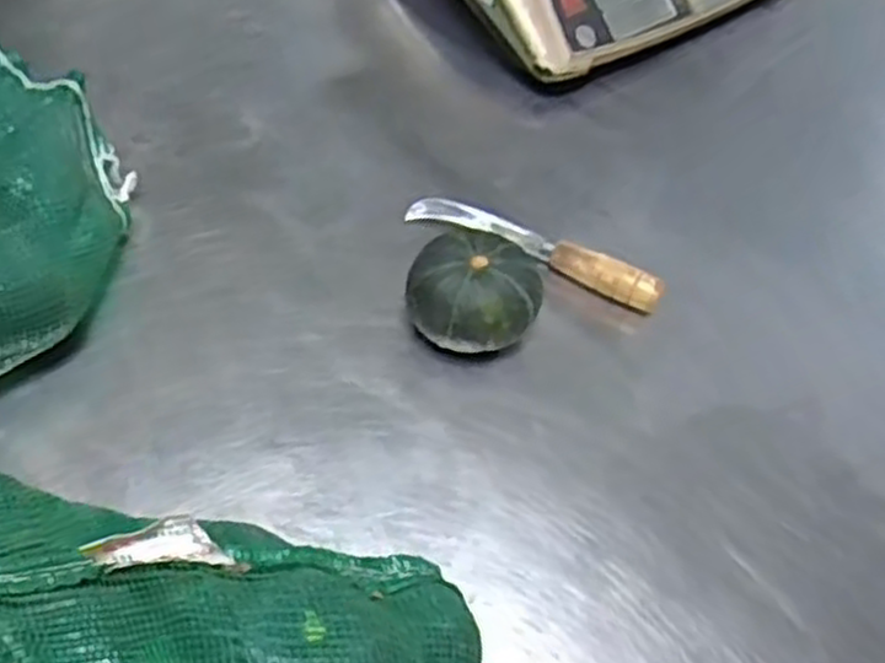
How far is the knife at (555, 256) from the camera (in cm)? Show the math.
Edge pixels: (415, 203), (660, 299)
Real size parallel to the image plane ≈ 20.4 cm
Apparent size = sqrt((660 - 415)^2 + (299 - 203)^2) = 263 px
Focal length ≈ 920 px
Distance from the camera = focal length * real size / apparent size = 920 * 20.4 / 263 = 71.4 cm
